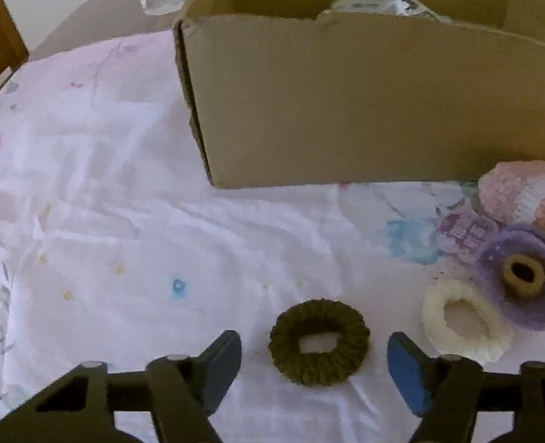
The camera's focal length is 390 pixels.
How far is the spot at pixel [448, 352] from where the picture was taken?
about 5.9in
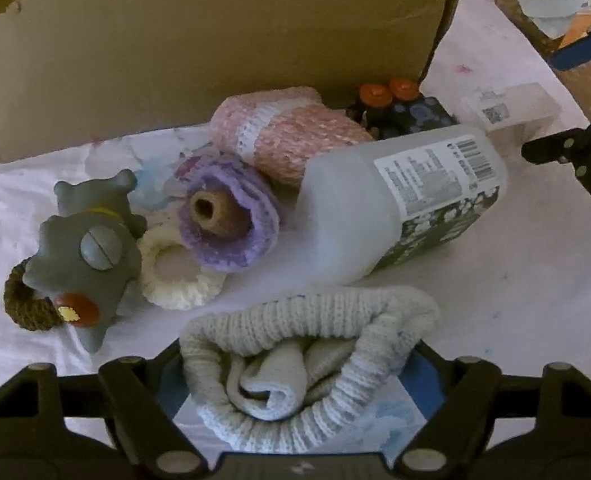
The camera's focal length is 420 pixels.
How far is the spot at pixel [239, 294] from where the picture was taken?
about 7.5in
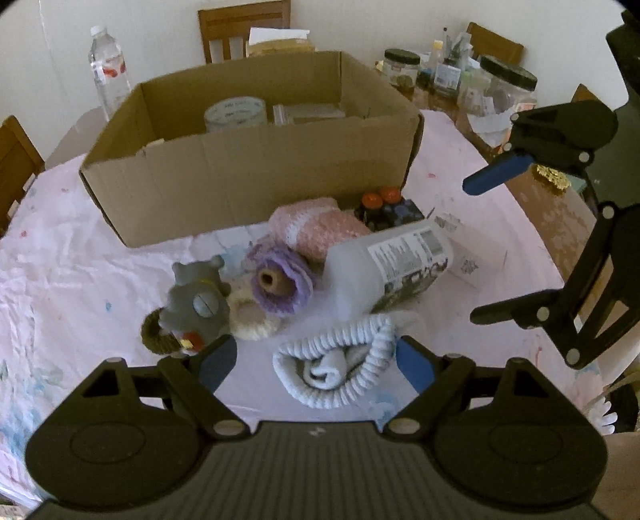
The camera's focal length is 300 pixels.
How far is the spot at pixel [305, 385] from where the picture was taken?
about 6.1in
